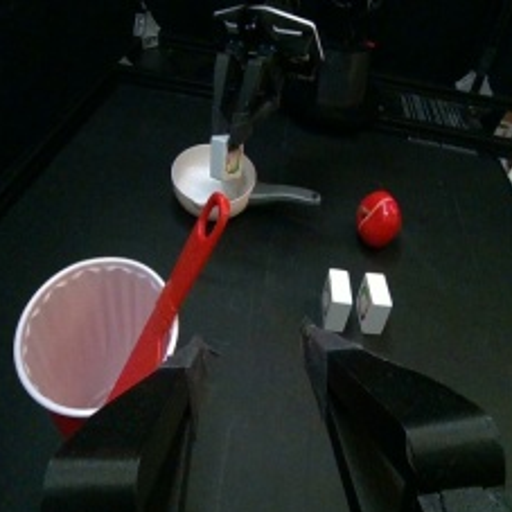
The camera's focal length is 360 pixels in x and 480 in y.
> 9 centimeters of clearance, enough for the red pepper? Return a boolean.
true
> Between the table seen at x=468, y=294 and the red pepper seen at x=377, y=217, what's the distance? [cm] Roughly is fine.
14 centimeters
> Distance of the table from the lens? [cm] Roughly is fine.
45 centimeters
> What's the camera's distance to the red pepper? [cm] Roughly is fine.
46 centimeters
